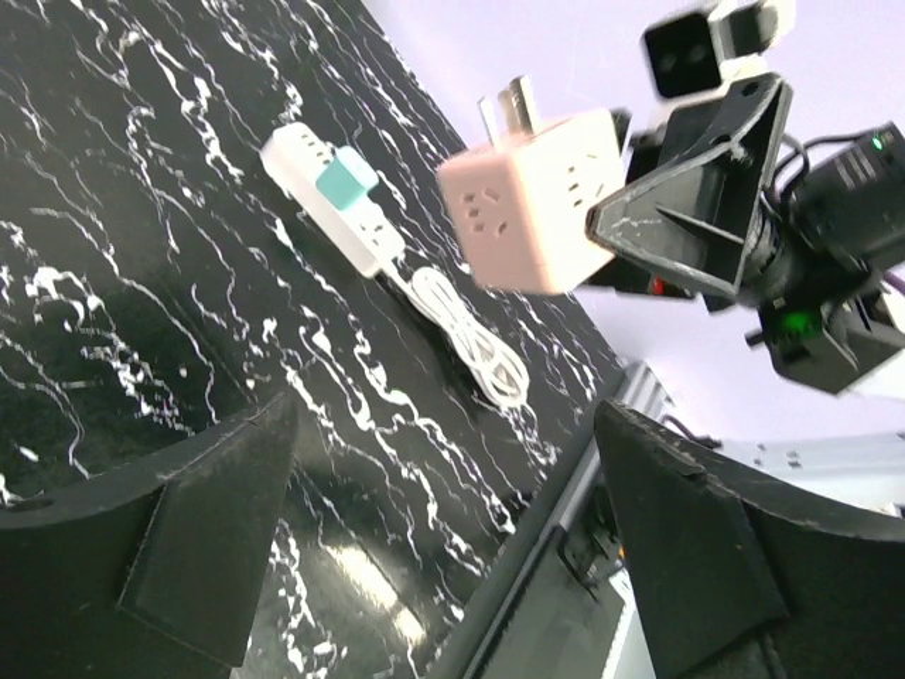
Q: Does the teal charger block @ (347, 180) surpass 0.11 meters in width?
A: no
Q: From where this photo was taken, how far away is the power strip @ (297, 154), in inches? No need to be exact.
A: About 20 inches.
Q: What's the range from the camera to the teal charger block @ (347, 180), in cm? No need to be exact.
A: Maybe 50 centimeters.
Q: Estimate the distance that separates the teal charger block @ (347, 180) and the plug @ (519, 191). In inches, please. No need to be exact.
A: The distance is about 13 inches.
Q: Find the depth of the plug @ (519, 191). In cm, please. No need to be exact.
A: The depth is 20 centimeters.
